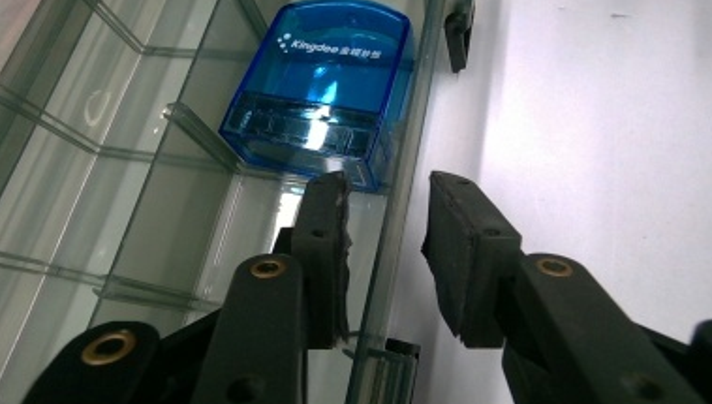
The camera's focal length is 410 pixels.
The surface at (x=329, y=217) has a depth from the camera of 8.2cm.
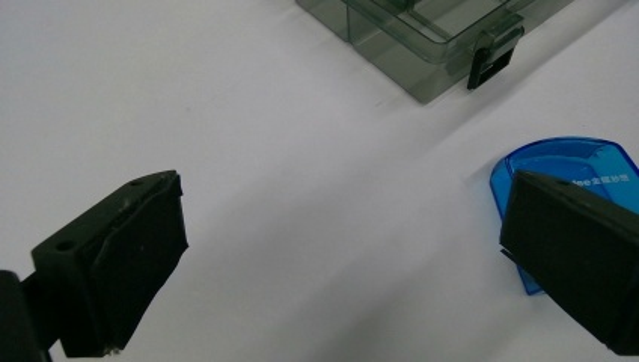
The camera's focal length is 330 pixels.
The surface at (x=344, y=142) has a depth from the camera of 17.1cm.
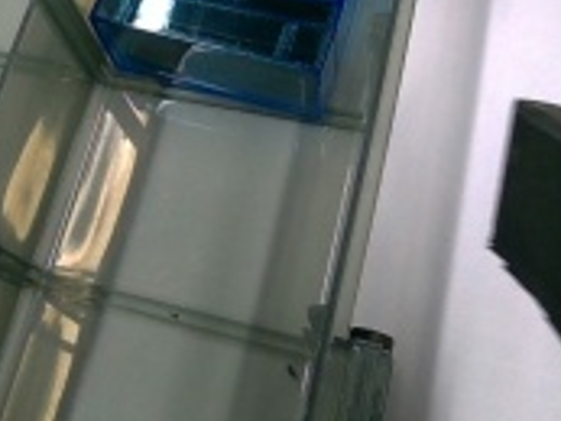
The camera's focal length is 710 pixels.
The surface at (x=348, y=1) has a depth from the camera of 14.3cm.
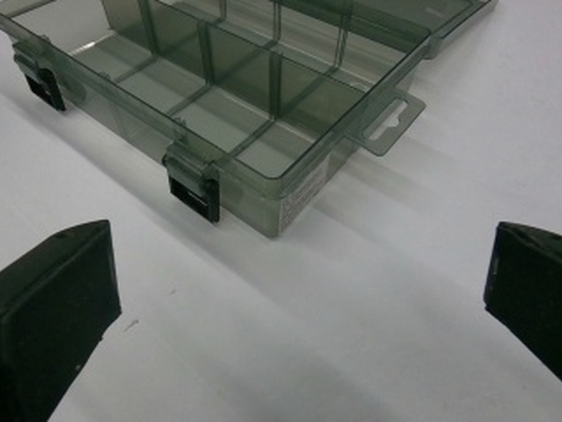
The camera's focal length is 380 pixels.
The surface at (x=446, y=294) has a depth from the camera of 15.4cm.
